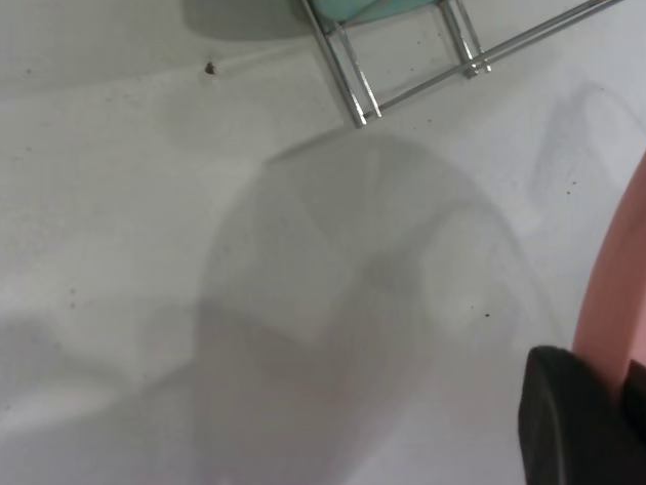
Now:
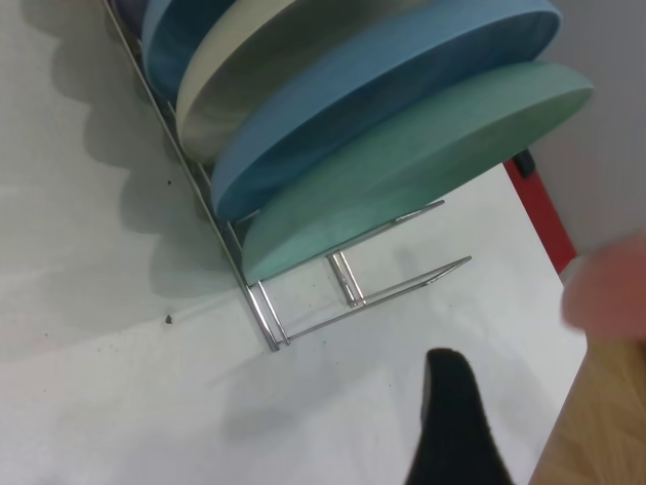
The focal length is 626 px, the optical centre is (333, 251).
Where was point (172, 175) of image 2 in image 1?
out of view
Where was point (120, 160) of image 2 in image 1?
out of view
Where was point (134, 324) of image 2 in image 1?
[161, 70]
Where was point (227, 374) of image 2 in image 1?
[294, 150]
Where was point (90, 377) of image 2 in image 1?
[101, 135]
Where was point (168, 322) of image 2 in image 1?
[209, 72]
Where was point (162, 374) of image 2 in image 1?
[203, 141]
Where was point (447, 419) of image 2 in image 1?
on the gripper
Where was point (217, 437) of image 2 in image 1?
[282, 227]
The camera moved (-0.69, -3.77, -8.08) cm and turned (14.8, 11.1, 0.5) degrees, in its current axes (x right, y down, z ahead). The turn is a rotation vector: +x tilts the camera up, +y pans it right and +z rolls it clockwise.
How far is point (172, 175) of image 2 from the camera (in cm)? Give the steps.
Match in image 1: out of view, so can't triangulate
Depth by eye ≈ 31.9 cm
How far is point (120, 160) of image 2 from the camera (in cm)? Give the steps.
Match in image 1: out of view, so can't triangulate
Depth by eye ≈ 29.8 cm
